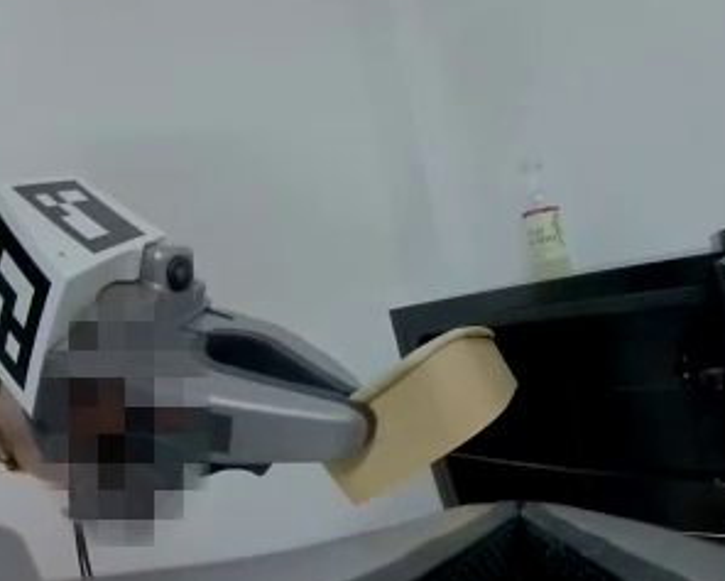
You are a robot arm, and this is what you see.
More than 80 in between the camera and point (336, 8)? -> No.
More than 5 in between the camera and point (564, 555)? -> No.
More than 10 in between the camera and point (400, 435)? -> No.
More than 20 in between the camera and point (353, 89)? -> Yes.
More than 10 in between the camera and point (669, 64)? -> Yes.
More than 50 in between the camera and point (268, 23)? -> No.
